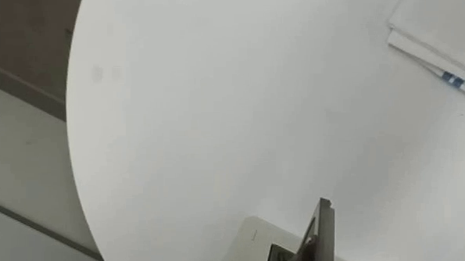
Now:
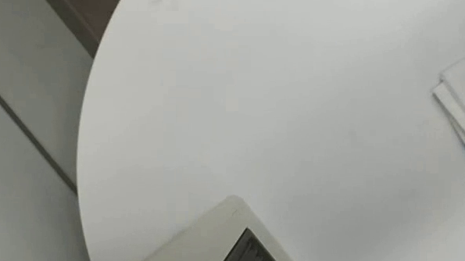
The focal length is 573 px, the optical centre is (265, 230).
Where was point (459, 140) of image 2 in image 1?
[434, 75]
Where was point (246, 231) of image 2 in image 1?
[273, 247]
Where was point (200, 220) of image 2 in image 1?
[229, 251]
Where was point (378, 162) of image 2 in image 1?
[366, 128]
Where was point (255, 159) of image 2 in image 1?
[252, 175]
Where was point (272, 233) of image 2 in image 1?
[298, 234]
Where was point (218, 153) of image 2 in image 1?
[217, 185]
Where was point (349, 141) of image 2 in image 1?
[331, 122]
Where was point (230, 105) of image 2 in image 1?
[208, 137]
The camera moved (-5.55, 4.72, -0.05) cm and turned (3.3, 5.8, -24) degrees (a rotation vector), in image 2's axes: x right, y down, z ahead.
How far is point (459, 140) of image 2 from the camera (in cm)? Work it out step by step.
In image 1: (434, 75)
Lens distortion: small
With the camera's turn undone = (434, 75) rotated by (-3.3, -5.8, 24) degrees = (412, 180)
Parallax in x = 412 − 459 = -47 px
Pixels from centre = 412 − 265 = 147 px
Depth = (focal length × move right − pixels from centre × move ahead) / parallax = (573 × (-5.55) − 147 × (-0.05)) / (-47) = (-3180.15 − (-7.35)) / (-47) = -3172.8 / (-47) = 67.5 cm
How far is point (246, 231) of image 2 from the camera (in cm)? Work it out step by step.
In image 1: (273, 247)
Lens distortion: small
With the camera's turn undone = (273, 247) rotated by (-3.3, -5.8, 24) degrees = (202, 269)
Parallax in x = 202 − 246 = -44 px
Pixels from centre = 202 − 265 = -63 px
Depth = (focal length × move right − pixels from centre × move ahead) / parallax = (573 × (-5.55) − (-63) × (-0.05)) / (-44) = (-3180.15 − 3.15) / (-44) = -3183.3 / (-44) = 72.3 cm
